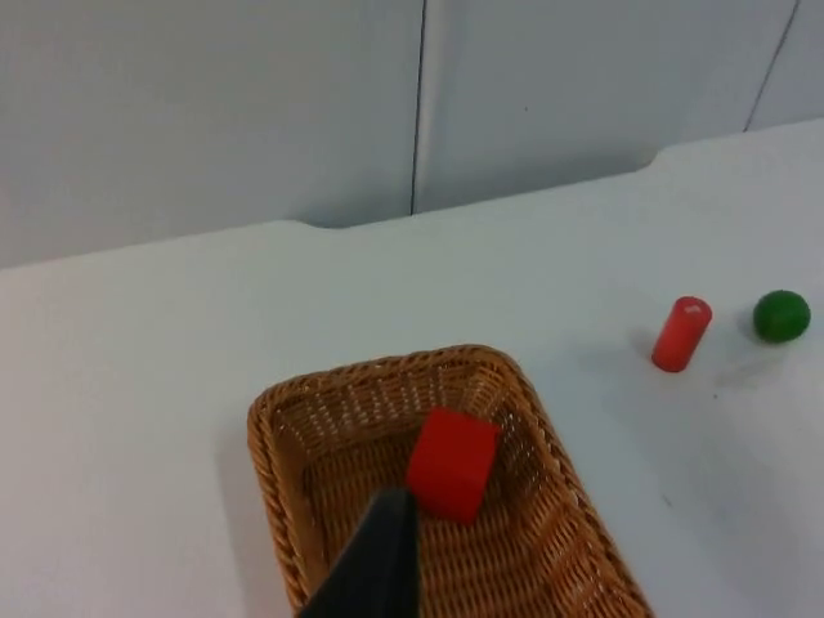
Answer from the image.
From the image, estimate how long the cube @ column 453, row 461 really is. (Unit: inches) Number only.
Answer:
2.7
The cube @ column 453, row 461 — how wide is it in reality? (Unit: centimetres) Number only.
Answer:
4.8
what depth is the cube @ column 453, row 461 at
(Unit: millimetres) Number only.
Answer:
482
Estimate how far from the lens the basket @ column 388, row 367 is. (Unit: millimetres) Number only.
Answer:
534
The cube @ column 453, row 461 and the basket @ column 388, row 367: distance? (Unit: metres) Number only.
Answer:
0.086
